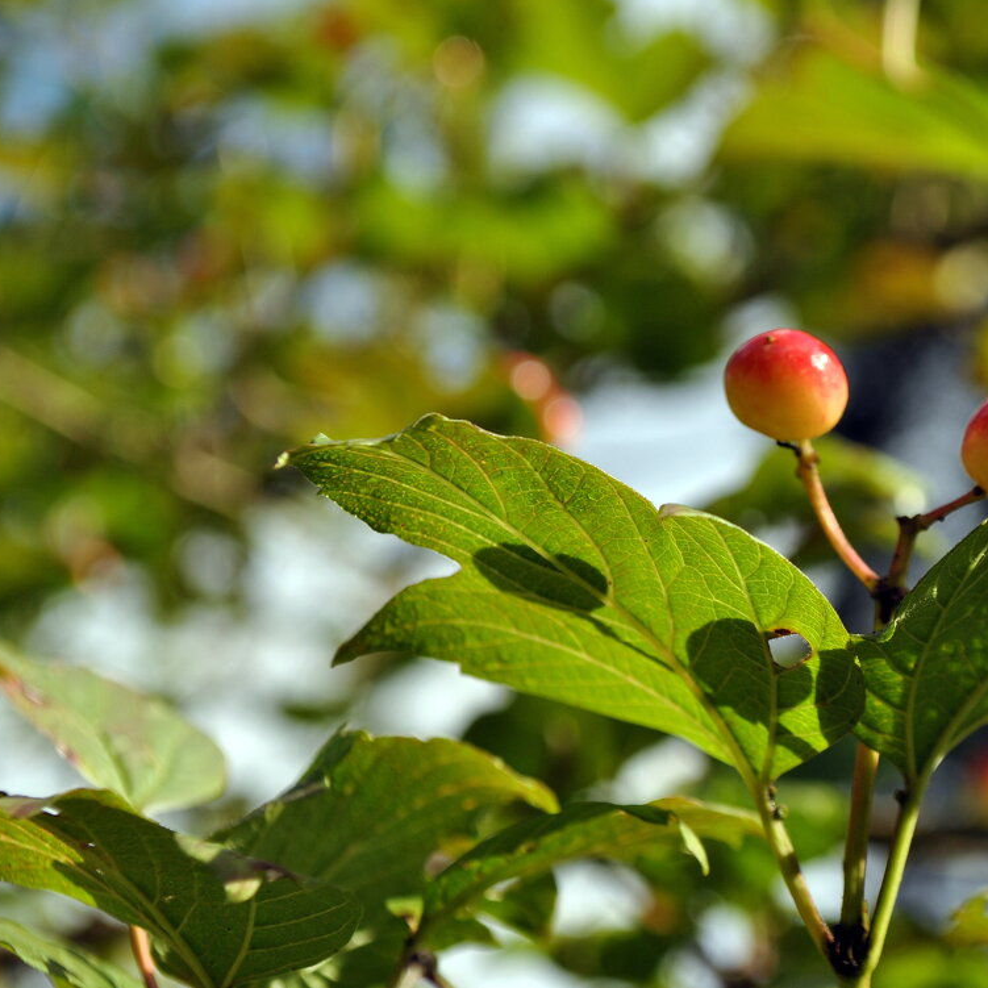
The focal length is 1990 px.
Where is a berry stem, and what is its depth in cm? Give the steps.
Position in the image: (829, 515)
Edge pixels: (793, 444), (870, 591)
Apparent size = sqrt((870 - 793)^2 + (591 - 444)^2) = 166 px
True size ≈ 1.3 cm
Distance from the camera = focal length * true size / apparent size = 1990 * 1.3 / 166 = 15.6 cm
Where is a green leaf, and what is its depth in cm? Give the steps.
Position in the image: (595, 595)
Edge pixels: (292, 453), (854, 717)
Apparent size = sqrt((854 - 292)^2 + (717 - 453)^2) = 621 px
True size ≈ 4.5 cm
Distance from the camera = focal length * true size / apparent size = 1990 * 4.5 / 621 = 14.4 cm
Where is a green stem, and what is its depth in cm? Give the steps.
Position in the image: (892, 879)
Edge pixels: (862, 987), (921, 779)
Apparent size = sqrt((921 - 862)^2 + (987 - 779)^2) = 216 px
True size ≈ 1.6 cm
Distance from the camera = focal length * true size / apparent size = 1990 * 1.6 / 216 = 14.7 cm
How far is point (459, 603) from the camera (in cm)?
14.9
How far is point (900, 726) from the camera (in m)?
0.147
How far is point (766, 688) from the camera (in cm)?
14.7
